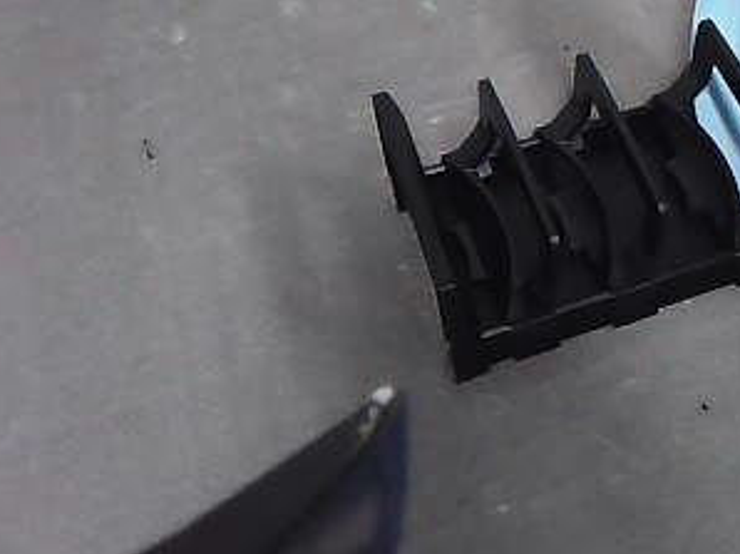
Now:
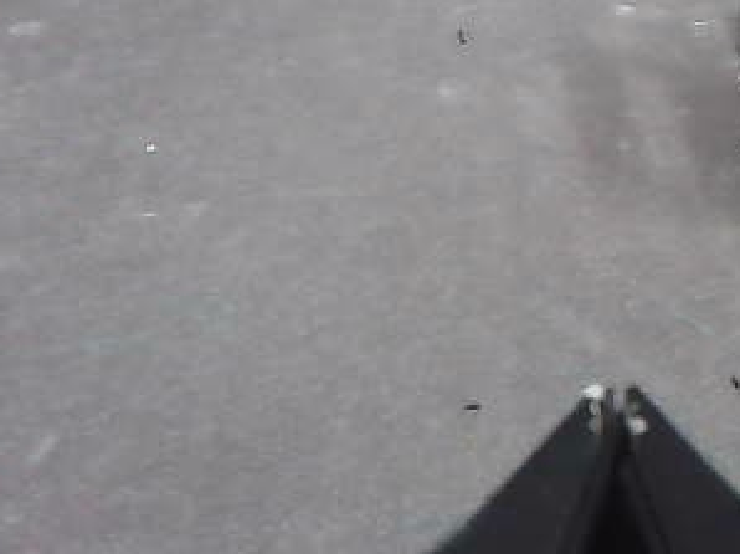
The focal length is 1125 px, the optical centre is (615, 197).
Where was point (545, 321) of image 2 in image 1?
hidden
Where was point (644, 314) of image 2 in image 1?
hidden
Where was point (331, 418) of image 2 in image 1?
out of view
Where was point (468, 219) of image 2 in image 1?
[192, 391]
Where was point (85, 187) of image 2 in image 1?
out of view
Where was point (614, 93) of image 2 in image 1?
[290, 217]
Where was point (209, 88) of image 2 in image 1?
out of view
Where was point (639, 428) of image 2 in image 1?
on the gripper
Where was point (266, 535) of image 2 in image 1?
out of view
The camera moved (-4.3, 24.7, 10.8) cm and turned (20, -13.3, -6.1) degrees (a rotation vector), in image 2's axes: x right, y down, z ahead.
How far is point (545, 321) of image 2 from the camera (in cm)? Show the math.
Match in image 1: hidden, so can't triangulate
Depth ≈ 33.8 cm
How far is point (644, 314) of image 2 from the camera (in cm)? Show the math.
Match in image 1: hidden, so can't triangulate
Depth ≈ 33.9 cm
